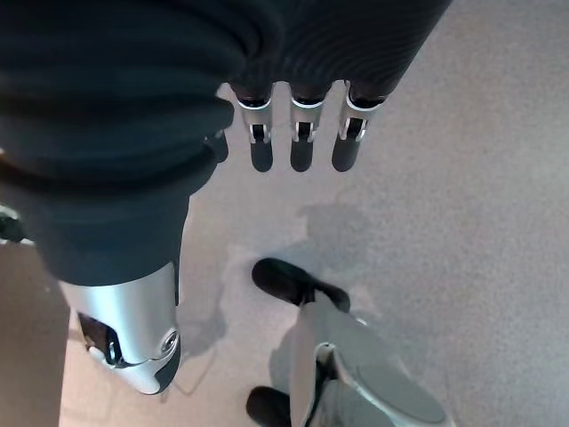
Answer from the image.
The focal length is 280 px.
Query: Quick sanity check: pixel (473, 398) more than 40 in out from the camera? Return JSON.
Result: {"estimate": false}
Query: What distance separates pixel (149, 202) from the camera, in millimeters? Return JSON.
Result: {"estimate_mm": 75}
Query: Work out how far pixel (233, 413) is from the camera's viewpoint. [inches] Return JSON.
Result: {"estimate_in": 22.4}
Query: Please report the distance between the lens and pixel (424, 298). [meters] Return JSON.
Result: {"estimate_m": 0.516}
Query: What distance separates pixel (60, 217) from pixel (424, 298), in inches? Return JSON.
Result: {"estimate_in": 22.5}
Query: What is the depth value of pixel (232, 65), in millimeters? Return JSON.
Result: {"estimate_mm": 69}
